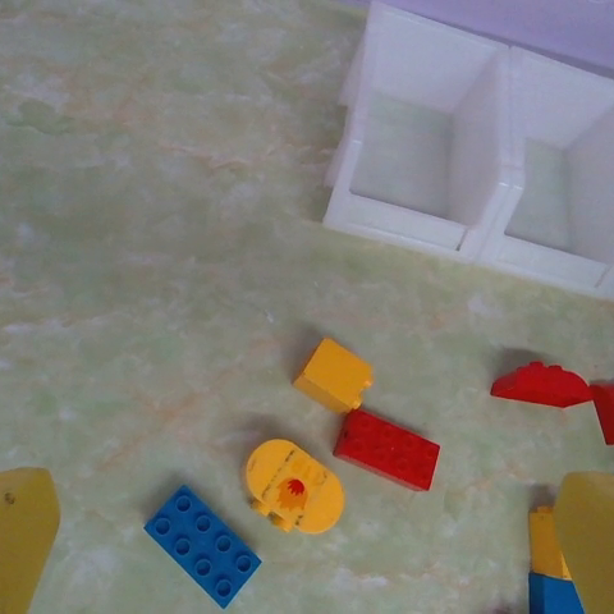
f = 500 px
Which gripper side, right or left, should face away from the red block at 386,448 for a sideways push, as the camera sees it?

left

If the image is turned a quarter turn counterclockwise, does the yellow cube at 333,374 end up lower or higher than the red arch at 543,384?

lower

Sweeping right in the camera image, does the gripper travel away from or toward the red block at 386,448?

toward

With image x growing to the right, if the target is the red arch at 543,384 and the gripper is at the yellow cube at 333,374, is the error (target x minus gripper x) negative or positive?

positive

